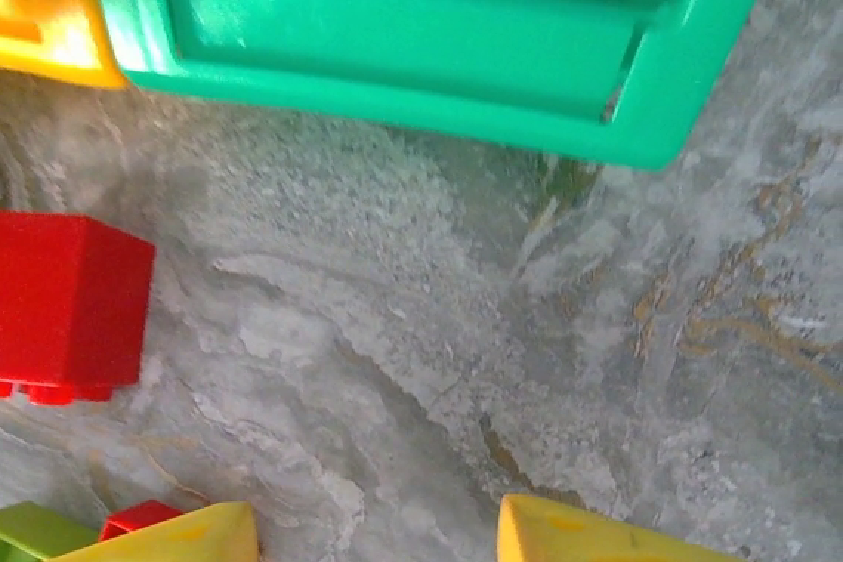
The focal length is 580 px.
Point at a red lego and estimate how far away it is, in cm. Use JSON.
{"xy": [42, 303], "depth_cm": 12.6}
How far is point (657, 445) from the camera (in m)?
0.135
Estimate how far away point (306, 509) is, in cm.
14.5
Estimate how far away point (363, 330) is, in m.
0.148
